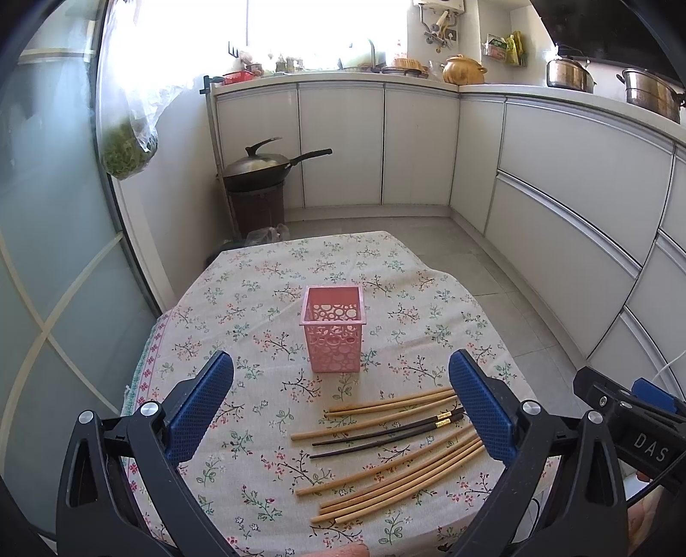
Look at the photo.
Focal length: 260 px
Prompt: distance camera the surface at 455,274
[A] 551 millimetres
[B] 998 millimetres
Response: B

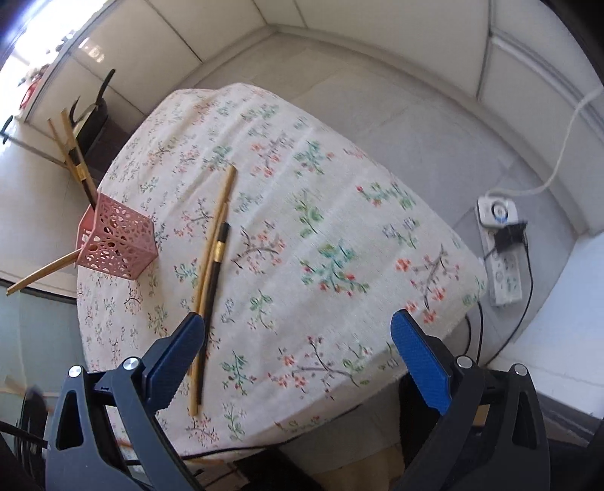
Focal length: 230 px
Prompt: distance camera the surface at 254,199
[A] 371 millimetres
[B] 230 millimetres
Response: B

